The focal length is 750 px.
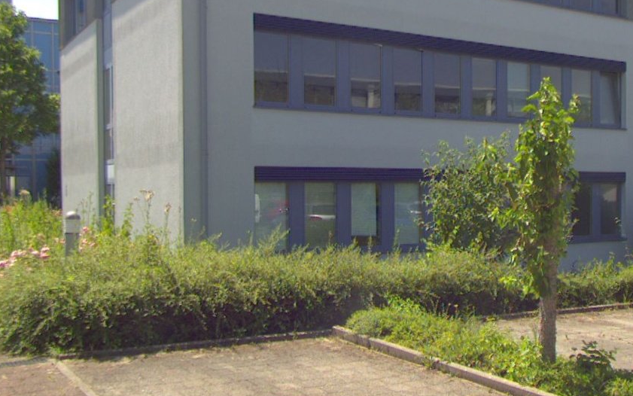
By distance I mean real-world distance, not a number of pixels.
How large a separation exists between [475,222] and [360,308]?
440 centimetres

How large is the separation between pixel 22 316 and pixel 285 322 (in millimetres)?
2577

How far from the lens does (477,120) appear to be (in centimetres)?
1920

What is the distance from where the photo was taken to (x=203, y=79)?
15.5 m

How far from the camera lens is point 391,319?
7.42 m

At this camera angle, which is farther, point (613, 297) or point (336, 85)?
point (336, 85)

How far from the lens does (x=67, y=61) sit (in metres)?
25.9

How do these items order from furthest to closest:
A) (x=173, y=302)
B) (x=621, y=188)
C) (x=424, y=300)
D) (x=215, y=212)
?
(x=621, y=188) > (x=215, y=212) > (x=424, y=300) > (x=173, y=302)

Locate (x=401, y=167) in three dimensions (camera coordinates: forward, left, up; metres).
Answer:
(18.06, -2.08, 0.70)

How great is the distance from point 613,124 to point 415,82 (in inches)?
278

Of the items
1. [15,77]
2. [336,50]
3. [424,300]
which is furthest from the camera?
[15,77]

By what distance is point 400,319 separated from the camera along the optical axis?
733 centimetres

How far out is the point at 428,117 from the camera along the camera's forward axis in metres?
18.5

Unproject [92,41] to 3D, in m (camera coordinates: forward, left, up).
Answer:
(22.57, 6.66, 4.47)

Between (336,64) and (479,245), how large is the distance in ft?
28.3

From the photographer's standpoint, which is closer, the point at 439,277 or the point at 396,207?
the point at 439,277

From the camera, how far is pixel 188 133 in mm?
15495

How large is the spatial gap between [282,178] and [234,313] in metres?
9.25

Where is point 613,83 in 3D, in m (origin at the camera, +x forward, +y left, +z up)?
(22.17, -8.91, 3.32)

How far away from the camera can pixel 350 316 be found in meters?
8.10

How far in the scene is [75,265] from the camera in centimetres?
771

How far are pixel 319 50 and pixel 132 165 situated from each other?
5569 mm

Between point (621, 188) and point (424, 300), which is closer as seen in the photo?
point (424, 300)
